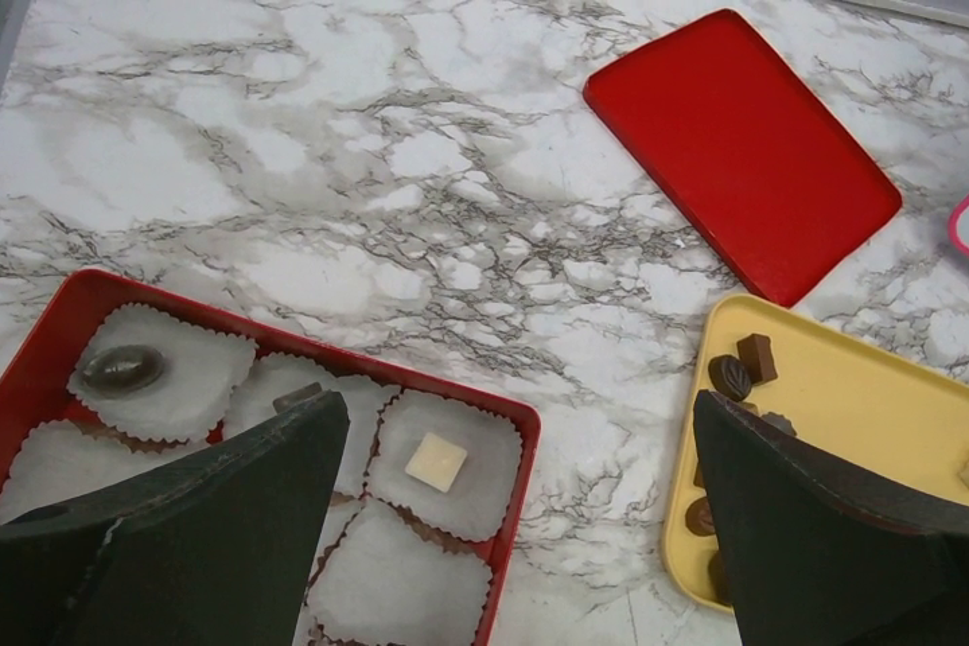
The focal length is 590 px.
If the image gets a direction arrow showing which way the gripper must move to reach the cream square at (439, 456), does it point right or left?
left

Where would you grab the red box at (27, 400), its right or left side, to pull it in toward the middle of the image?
right

